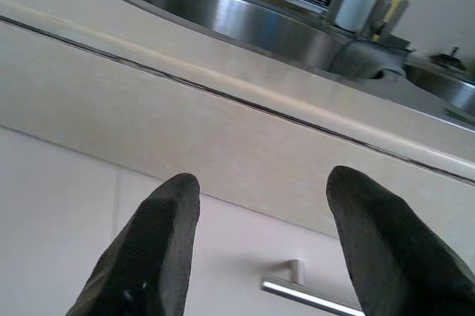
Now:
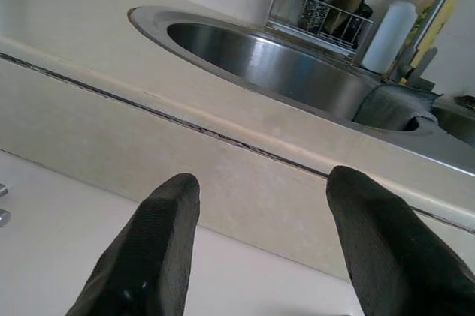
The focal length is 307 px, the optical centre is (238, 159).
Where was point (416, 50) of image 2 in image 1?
[389, 4]
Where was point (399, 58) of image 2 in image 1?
[372, 13]
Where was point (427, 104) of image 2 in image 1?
[398, 60]
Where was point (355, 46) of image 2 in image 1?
[327, 3]
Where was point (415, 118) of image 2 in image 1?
[382, 70]
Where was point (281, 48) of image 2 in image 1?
[250, 5]
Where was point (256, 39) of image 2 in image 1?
out of view
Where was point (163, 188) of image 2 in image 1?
on the gripper
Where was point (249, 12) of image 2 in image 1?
out of view
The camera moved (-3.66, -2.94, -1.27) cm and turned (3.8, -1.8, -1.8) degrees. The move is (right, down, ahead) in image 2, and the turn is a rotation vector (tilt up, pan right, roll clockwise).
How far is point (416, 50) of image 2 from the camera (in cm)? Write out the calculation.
Same point in image 1: (389, 4)
Lens distortion: small
Corrected for the turn = (389, 4) rotated by (-3.8, 1.8, 1.8) degrees = (401, 31)
Parallax in y = 31 - 50 = -19 px
Pixels from centre = 31 - 159 = -128 px
Depth = (focal length · move down - pixels from centre · move ahead) / parallax = (307 · (-2.94) - (-128) · (-1.27)) / (-19) = (-902.58 - 162.56) / (-19) = -1065.14 / (-19) = 56.1 cm
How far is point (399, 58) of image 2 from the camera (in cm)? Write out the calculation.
Same point in image 1: (372, 13)
Lens distortion: small
Corrected for the turn = (372, 13) rotated by (-3.8, 1.8, 1.8) degrees = (384, 40)
Parallax in y = 40 - 58 = -18 px
Pixels from centre = 40 - 159 = -119 px
Depth = (focal length · move down - pixels from centre · move ahead) / parallax = (307 · (-2.94) - (-119) · (-1.27)) / (-18) = (-902.58 - 151.13) / (-18) = -1053.71 / (-18) = 58.5 cm
